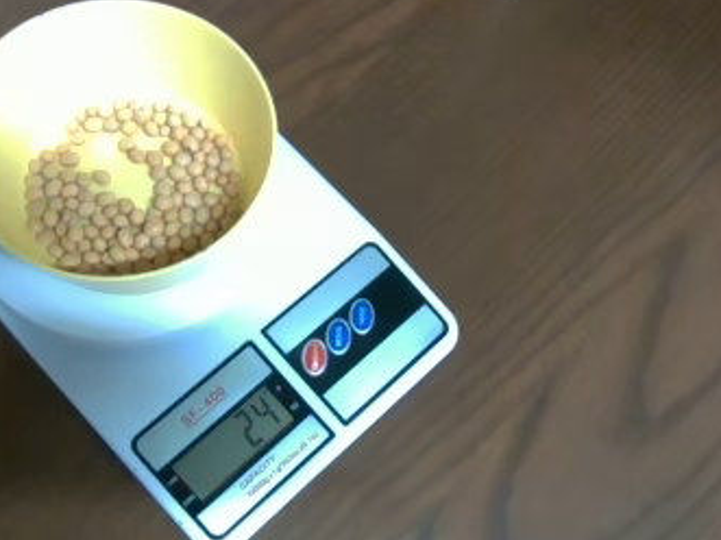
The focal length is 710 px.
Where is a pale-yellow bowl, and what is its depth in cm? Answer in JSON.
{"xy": [101, 51], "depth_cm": 28.7}
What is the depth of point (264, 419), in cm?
30.2
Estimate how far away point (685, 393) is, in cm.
34.1
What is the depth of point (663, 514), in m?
0.32
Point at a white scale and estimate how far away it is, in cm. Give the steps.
Position in the image: (231, 373)
Edge pixels: (67, 398), (318, 175)
Size in the image = √((318 − 67)² + (398 − 175)²) = 336 px
Actual size ≈ 15.1 cm
Distance from the camera = focal length × actual size ÷ size in the image = 710 × 15.1 ÷ 336 = 31.9 cm
